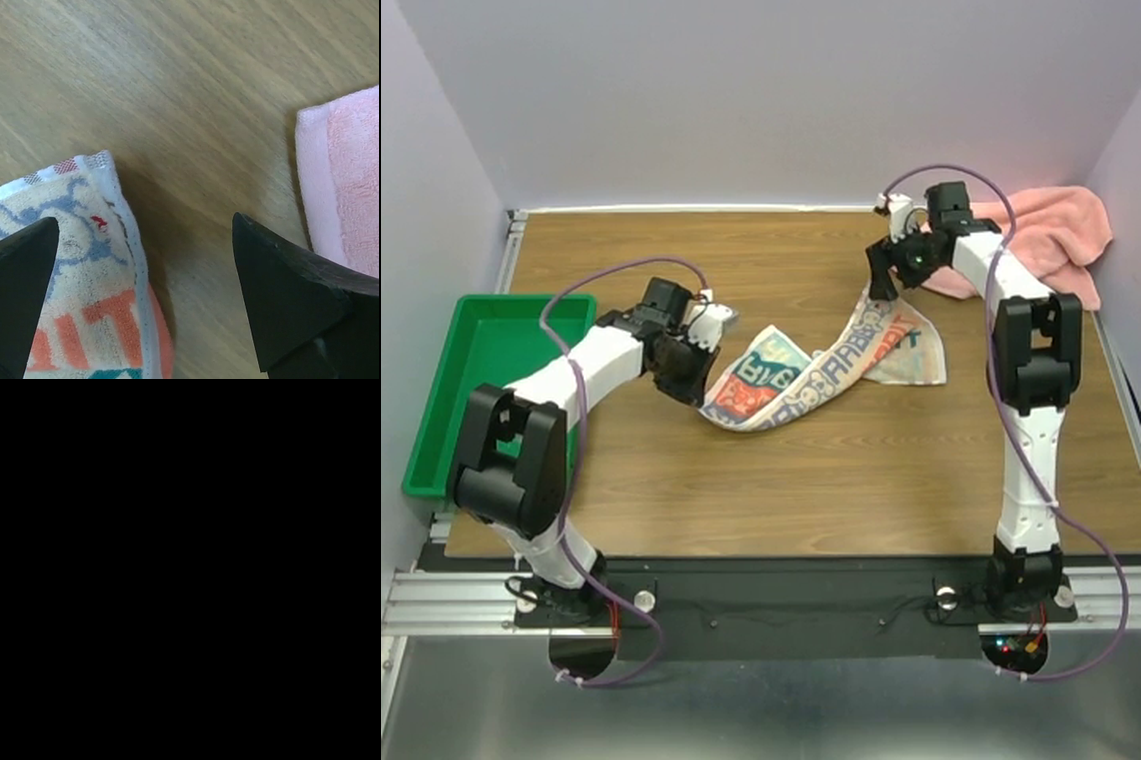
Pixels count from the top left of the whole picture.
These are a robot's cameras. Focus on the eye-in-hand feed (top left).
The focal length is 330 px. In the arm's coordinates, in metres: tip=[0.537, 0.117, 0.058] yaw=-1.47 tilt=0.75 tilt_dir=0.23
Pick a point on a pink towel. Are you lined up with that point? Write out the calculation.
Pink towel: at (372, 195)
Spot straight below the gripper: (150, 212)
Gap right in the picture: about 0.102 m
Gap up in the picture: about 0.011 m
Picture right, in the arm's axes = (cos(yaw), sin(yaw)) = (cos(-1.47), sin(-1.47)) = (0.101, -0.995)
Picture up, in the arm's axes = (-sin(yaw), cos(yaw)) = (0.995, 0.101)
Move = gap right * picture right + gap up * picture up = 0.102 * (0.101, -0.995) + 0.011 * (0.995, 0.101) = (0.021, -0.100) m
Goal = tip + move = (0.537, 0.117) + (0.021, -0.100) = (0.558, 0.017) m
Length of the move = sqrt(0.021^2 + (-0.100)^2) = 0.102 m
Lined up (within 0.02 m)? 0.102 >= 0.02, so no
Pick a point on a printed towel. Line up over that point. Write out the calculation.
Printed towel: at (80, 313)
Spot straight below the gripper: (150, 212)
Gap right in the picture: about -0.038 m
Gap up in the picture: about -0.054 m
Picture right, in the arm's axes = (cos(yaw), sin(yaw)) = (cos(-1.47), sin(-1.47)) = (0.101, -0.995)
Picture up, in the arm's axes = (-sin(yaw), cos(yaw)) = (0.995, 0.101)
Move = gap right * picture right + gap up * picture up = -0.038 * (0.101, -0.995) + (-0.054) * (0.995, 0.101) = (-0.058, 0.032) m
Goal = tip + move = (0.537, 0.117) + (-0.058, 0.032) = (0.479, 0.149) m
Length of the move = sqrt((-0.058)^2 + 0.032^2) = 0.066 m
Lined up before moving (within 0.02 m)? 0.066 >= 0.02, so no
